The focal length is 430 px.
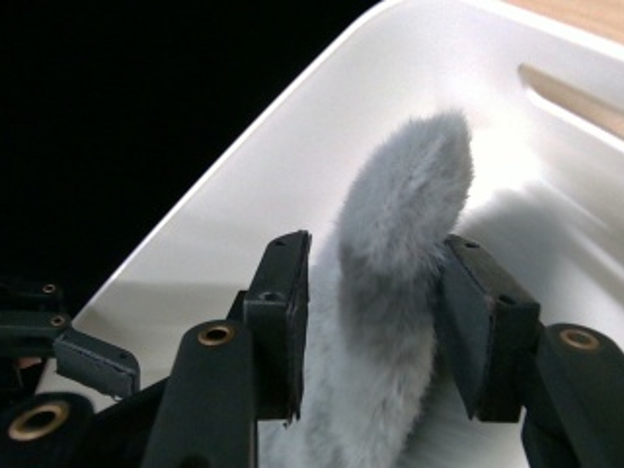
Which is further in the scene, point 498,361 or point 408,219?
point 408,219

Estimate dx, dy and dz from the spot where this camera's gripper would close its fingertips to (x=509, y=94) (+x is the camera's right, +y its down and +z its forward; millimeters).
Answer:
(68, -64, 59)

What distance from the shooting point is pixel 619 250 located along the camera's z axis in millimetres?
172

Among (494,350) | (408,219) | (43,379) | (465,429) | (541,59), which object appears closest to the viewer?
(494,350)

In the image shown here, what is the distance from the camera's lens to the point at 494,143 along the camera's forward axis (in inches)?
8.38

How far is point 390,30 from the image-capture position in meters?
0.181

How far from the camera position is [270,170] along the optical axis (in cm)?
21.0

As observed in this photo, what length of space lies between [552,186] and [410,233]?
0.430 ft

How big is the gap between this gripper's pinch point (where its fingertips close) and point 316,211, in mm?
122

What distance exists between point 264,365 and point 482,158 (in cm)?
19.0

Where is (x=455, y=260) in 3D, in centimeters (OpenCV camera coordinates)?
(3.1, 0.6, 8.9)

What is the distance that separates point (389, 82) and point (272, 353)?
159 millimetres

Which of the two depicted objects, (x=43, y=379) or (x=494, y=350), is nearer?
(x=494, y=350)

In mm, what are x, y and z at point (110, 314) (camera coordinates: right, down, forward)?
(-107, 43, 229)

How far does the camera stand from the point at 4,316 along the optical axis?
0.183 meters

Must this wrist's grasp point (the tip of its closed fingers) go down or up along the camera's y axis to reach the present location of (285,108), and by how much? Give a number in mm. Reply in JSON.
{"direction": "up", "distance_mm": 64}

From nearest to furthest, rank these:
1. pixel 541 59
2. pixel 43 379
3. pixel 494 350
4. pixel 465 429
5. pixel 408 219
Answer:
pixel 494 350, pixel 408 219, pixel 541 59, pixel 465 429, pixel 43 379

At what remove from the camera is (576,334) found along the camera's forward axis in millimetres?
67

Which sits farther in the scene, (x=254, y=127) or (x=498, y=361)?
(x=254, y=127)

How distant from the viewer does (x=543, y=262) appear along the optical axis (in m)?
0.190

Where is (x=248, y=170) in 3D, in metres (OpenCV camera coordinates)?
(-0.030, -0.031, 0.207)

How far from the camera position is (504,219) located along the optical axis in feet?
0.686

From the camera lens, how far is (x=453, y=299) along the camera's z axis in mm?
90

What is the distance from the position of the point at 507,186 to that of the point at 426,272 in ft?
0.455

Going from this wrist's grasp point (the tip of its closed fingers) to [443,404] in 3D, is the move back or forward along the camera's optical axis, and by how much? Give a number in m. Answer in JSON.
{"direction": "forward", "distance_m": 0.078}

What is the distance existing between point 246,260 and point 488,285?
17.1 centimetres

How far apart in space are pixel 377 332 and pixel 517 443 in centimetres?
10.1
